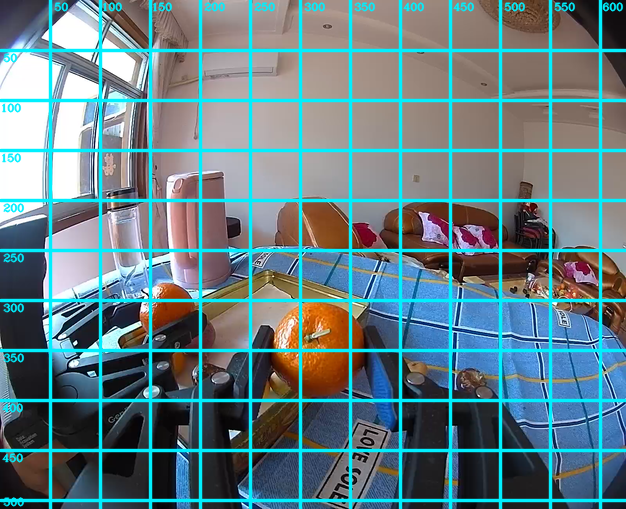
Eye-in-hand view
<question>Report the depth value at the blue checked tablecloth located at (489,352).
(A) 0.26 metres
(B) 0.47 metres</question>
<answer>A</answer>
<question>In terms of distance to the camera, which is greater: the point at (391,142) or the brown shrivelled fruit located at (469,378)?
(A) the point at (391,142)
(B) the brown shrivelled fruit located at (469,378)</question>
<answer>A</answer>
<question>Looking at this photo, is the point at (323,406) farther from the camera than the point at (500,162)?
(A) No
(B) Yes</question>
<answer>A</answer>
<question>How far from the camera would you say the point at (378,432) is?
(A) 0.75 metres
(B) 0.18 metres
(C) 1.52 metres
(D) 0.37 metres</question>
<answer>B</answer>
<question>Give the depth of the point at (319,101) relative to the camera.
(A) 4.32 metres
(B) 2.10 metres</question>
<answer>B</answer>
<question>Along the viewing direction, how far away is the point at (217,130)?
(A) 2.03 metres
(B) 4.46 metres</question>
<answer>A</answer>
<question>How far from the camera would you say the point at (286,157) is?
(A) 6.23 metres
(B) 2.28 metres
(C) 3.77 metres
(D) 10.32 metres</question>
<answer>B</answer>
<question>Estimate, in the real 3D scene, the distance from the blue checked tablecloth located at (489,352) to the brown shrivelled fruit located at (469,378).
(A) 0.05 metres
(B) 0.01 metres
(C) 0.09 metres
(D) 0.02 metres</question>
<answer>C</answer>
